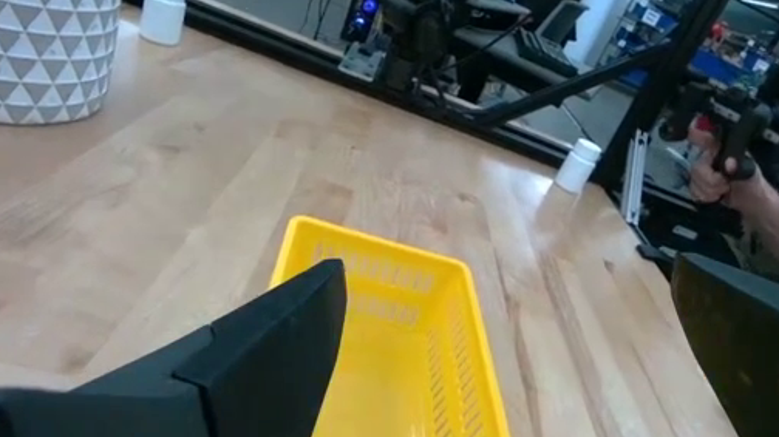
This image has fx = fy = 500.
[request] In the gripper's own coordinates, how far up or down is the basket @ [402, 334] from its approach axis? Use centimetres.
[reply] 14.5 centimetres down
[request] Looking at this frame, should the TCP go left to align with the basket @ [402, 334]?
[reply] Yep
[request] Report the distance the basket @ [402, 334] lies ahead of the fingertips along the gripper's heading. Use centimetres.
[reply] Around 17.3 centimetres
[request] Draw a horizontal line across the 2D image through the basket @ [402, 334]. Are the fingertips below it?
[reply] Nope
